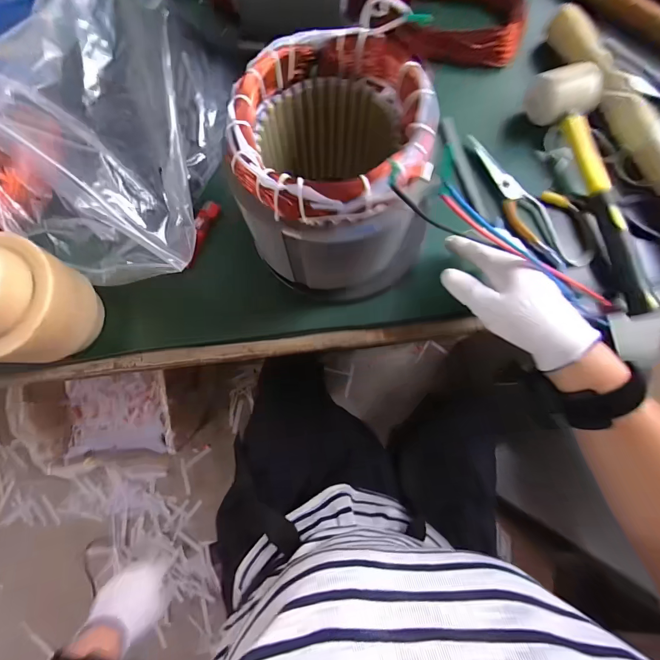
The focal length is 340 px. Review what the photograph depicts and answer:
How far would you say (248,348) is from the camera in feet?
1.237

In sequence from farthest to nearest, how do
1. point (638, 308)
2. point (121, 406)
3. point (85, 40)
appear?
point (121, 406)
point (638, 308)
point (85, 40)

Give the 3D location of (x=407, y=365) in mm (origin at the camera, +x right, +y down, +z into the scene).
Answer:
(269, 129, 1187)

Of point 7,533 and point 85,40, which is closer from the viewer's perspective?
point 85,40

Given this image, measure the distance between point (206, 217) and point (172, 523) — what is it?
3.619ft

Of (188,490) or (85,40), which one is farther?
(188,490)

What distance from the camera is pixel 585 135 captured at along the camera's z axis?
0.386 metres

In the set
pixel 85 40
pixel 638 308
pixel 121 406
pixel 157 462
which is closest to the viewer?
pixel 85 40

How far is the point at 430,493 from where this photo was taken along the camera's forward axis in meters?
0.512

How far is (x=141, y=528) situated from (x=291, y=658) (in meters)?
1.191

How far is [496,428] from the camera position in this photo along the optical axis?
78.2 cm

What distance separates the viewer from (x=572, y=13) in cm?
39.8

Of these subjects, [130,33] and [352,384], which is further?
[352,384]

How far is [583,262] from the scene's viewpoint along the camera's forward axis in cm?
38.8

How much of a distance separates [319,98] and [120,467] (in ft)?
4.095

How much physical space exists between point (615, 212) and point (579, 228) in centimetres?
3.8

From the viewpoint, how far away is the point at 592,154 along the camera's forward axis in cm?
38.1

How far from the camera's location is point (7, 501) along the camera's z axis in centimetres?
112.1

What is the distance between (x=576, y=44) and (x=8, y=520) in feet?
6.024

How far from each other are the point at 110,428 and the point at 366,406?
2.584ft

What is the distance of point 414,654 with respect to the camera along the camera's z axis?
7.33 inches

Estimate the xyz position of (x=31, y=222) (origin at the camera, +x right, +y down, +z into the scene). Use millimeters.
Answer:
(-335, -120, 369)

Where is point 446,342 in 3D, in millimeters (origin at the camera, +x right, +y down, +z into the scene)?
(407, 46, 1195)
